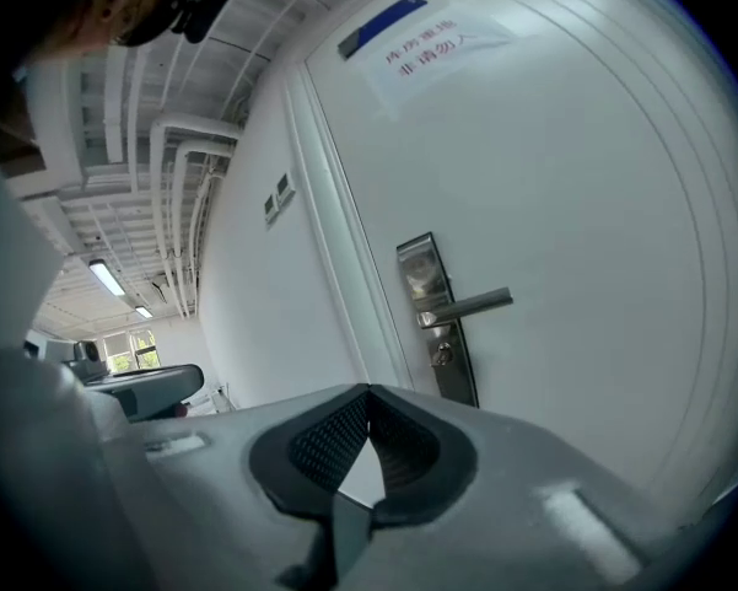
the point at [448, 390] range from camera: 312mm
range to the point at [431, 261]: 292mm
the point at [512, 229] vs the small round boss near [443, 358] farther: the small round boss near [443, 358]
